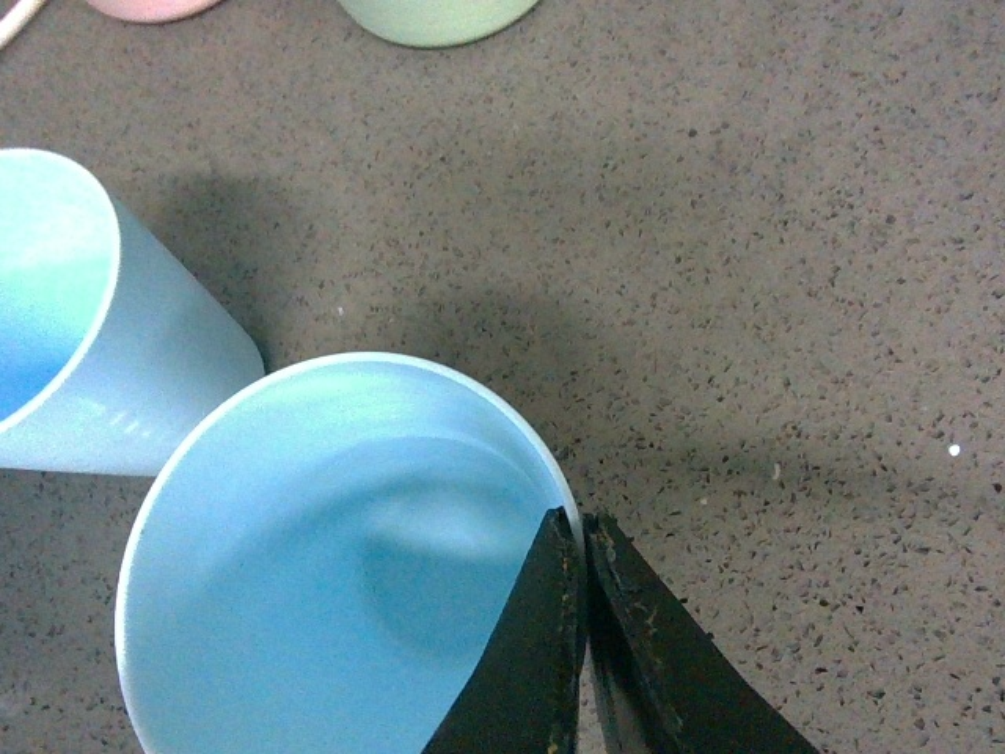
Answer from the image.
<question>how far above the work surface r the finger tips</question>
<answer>0.087 m</answer>
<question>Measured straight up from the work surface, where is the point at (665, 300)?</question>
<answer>0.000 m</answer>
